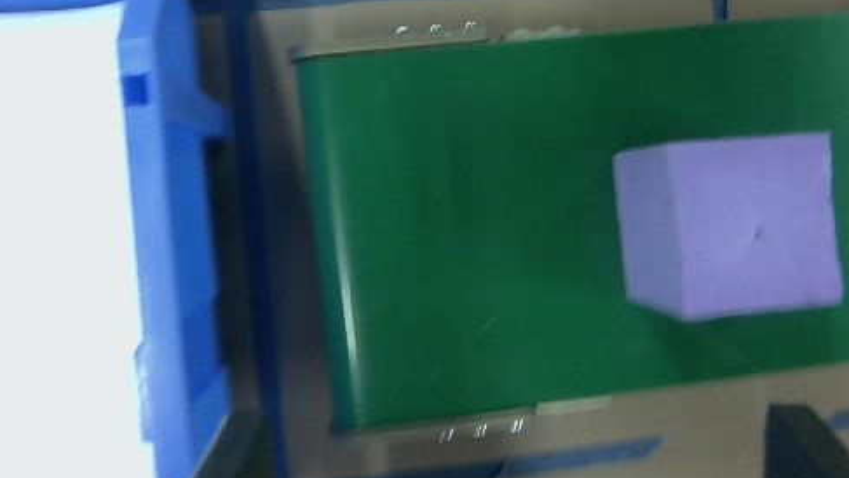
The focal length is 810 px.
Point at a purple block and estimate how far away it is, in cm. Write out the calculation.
Pixel: (726, 218)
Edges: (621, 236), (833, 218)
Apparent span = √((833 − 621)² + (236 − 218)²) = 213 px
True span ≈ 7.7 cm
Distance = focal length × true span ÷ apparent span = 810 × 7.7 ÷ 213 = 29.3 cm
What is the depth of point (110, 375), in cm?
34.4
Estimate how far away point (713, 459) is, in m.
0.396
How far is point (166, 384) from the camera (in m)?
0.245
